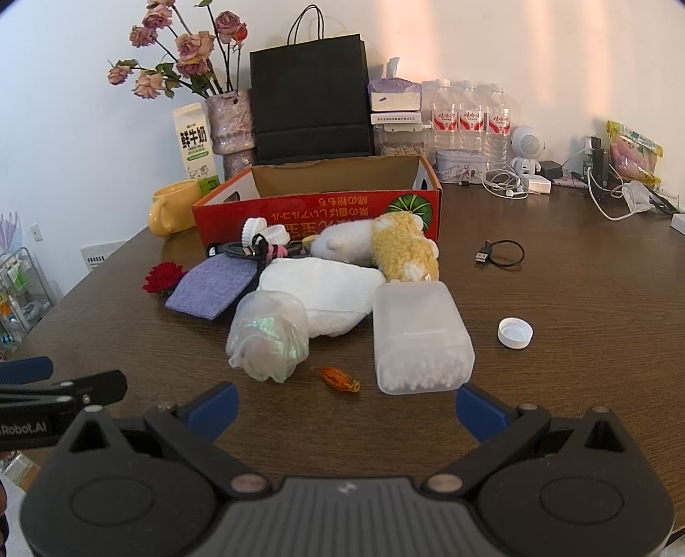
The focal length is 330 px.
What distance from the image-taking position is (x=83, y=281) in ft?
1.495

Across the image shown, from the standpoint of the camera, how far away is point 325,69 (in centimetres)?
60.0

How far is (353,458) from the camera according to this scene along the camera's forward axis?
0.183 metres

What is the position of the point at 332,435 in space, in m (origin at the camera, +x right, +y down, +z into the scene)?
(-0.007, 0.100, 0.199)

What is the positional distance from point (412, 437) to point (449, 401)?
0.130 feet

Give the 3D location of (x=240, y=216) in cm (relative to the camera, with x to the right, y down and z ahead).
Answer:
(-13.4, -8.3, 42.4)

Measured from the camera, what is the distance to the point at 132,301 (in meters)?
0.371

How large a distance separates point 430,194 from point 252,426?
31.4cm

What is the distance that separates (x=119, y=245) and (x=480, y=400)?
1327 millimetres

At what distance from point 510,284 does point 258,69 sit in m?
0.664

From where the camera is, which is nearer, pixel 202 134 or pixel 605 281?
pixel 605 281

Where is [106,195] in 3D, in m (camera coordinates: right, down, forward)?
(-0.853, -0.321, 0.970)

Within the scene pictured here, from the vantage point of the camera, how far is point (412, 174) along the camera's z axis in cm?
59.0

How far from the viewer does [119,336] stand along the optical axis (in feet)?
1.018

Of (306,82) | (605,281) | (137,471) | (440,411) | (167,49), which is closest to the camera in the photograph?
(137,471)

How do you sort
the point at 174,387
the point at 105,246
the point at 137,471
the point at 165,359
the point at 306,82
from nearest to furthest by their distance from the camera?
the point at 137,471 → the point at 174,387 → the point at 165,359 → the point at 306,82 → the point at 105,246

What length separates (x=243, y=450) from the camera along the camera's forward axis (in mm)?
191

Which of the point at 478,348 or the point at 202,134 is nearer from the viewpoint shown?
the point at 478,348

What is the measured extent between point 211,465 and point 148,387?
0.241m

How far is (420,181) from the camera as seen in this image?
542 millimetres

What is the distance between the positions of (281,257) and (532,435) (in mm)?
298

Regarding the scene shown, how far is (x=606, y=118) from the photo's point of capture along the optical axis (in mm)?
596
